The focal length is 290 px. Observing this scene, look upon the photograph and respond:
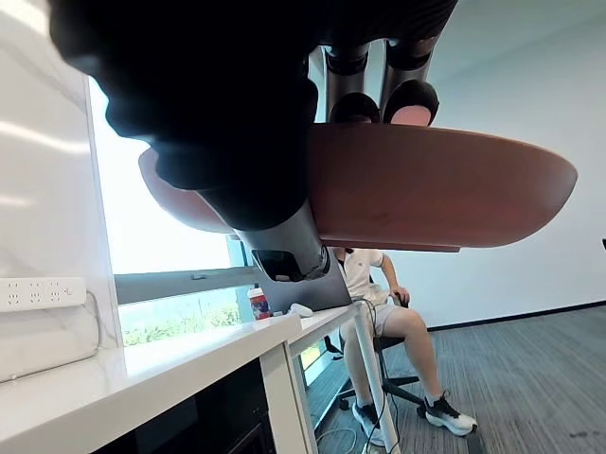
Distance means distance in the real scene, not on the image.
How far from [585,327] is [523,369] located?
2.295 ft

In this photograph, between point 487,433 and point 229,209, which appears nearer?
point 229,209

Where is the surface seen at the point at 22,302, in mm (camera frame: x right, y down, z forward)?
(-621, 145, 639)

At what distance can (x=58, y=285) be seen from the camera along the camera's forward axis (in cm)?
71.0

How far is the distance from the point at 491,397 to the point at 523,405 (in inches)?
5.28

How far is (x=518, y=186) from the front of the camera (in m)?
0.088

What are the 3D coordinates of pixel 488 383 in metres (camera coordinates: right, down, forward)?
(0.995, 0.750, 1.466)

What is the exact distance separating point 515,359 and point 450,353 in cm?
38.1

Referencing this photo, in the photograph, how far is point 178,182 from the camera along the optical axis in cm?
6.3

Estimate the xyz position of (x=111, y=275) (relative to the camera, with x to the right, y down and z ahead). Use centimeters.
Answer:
(-52.9, 10.7, 81.8)

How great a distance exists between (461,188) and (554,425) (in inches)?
61.02

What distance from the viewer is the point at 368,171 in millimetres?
83

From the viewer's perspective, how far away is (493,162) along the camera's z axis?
0.084 meters

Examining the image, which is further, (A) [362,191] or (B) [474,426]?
(B) [474,426]

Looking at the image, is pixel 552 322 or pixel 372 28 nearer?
pixel 372 28

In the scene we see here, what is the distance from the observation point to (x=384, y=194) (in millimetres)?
85

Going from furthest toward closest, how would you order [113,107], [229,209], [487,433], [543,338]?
1. [543,338]
2. [487,433]
3. [229,209]
4. [113,107]

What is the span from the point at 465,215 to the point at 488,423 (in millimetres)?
1554

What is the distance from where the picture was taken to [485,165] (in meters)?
0.083

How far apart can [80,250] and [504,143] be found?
0.934 m

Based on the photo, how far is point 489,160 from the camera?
3.27 inches

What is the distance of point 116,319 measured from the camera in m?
0.820

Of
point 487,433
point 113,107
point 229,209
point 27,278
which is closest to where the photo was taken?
point 113,107
